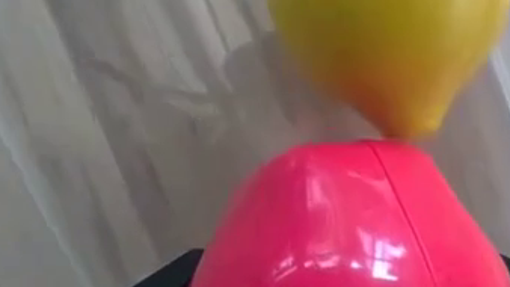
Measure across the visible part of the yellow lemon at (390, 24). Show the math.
True size ~ 4.0 cm
Opposite edges: (276, 24), (503, 24)
Size in pixels = 503 - 276 = 227 px
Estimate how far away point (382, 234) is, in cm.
7.0
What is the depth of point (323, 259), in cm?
6.7
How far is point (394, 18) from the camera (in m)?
0.08
